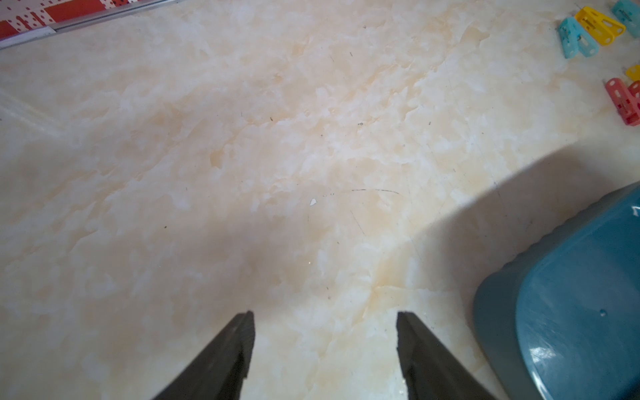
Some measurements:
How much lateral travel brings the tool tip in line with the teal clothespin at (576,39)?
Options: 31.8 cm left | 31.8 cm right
31.8 cm right
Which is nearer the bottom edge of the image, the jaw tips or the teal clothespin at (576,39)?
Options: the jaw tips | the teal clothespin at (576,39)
the jaw tips
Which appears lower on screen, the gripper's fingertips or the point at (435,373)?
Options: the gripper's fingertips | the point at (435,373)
the point at (435,373)
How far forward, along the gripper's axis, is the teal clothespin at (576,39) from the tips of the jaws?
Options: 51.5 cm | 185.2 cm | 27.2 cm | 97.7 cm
27.2 cm
